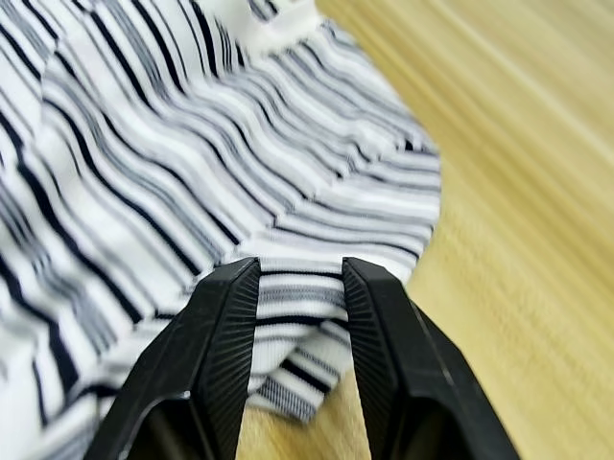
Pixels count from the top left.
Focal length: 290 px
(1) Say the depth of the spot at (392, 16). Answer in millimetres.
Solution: 216 millimetres
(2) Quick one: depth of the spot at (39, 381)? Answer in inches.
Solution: 3.7 inches
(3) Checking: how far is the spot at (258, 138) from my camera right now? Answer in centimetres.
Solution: 14.1 centimetres
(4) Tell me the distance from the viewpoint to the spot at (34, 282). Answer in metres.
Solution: 0.103 metres
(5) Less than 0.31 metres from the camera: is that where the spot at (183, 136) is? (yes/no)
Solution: Yes
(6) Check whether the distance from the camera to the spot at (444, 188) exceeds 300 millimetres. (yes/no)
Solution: No
